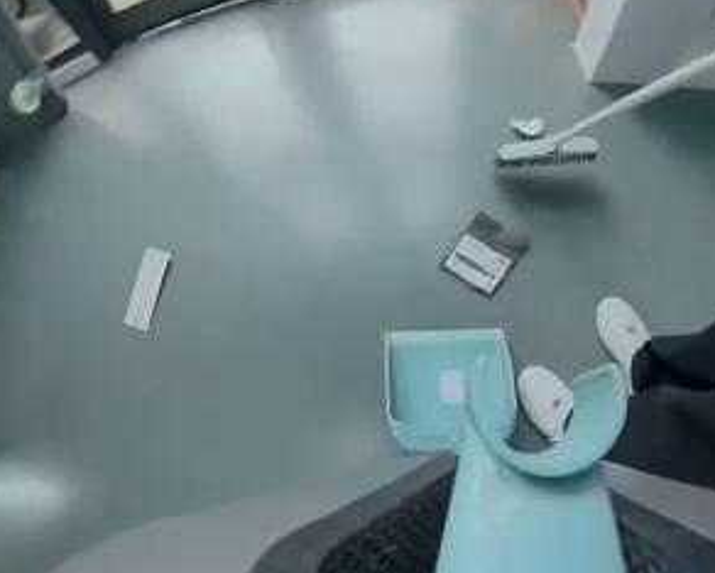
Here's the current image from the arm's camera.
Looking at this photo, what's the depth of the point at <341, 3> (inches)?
Approx. 48.5 inches

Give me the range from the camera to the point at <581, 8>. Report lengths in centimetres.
Approx. 94.1 centimetres

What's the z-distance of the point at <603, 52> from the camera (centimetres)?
Approx. 78.4 centimetres

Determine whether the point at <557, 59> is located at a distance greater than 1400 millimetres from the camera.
Nope

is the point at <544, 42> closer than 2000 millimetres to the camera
Yep

